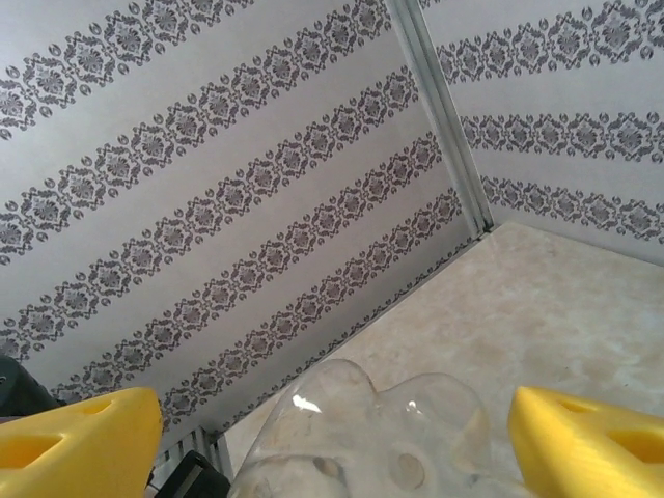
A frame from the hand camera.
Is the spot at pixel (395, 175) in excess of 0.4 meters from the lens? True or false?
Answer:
true
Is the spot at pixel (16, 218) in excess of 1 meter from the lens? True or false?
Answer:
false
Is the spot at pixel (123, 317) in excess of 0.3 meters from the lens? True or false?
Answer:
true
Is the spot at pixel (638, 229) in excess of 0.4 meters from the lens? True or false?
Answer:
true
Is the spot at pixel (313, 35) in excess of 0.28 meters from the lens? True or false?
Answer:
true
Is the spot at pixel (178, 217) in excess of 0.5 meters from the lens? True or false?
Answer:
true
